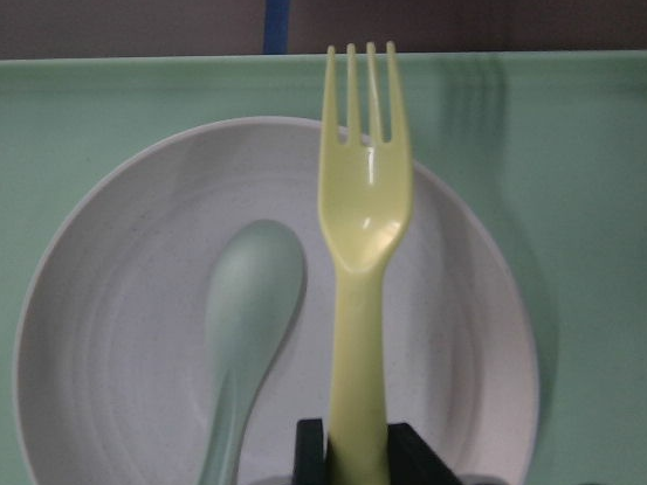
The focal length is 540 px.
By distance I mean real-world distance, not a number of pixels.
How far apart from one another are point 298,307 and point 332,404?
0.074 metres

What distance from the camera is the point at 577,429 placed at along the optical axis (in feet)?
0.677

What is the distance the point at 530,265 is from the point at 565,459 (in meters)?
0.076

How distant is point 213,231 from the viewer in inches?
8.66

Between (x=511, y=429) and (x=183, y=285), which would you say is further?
(x=183, y=285)

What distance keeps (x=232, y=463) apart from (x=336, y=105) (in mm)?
147

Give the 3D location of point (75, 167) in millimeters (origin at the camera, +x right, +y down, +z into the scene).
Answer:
(-108, -33, 236)

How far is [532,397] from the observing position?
0.603 feet

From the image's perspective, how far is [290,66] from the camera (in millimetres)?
222

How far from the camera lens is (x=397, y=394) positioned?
0.211 metres

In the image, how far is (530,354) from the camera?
18.5 cm

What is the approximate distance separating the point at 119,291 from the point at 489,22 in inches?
7.19

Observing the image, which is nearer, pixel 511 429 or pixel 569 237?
pixel 511 429

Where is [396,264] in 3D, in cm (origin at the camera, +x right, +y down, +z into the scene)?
(2.8, 0.9, 21.1)

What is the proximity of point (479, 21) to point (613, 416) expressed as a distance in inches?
6.35

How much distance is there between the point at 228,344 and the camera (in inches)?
8.22

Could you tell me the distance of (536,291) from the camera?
210mm

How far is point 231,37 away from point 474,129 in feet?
0.351

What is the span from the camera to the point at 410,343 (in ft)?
0.691

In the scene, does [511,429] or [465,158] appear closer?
[511,429]

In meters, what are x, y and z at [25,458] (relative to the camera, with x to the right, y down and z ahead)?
(-0.115, 0.084, 0.205)
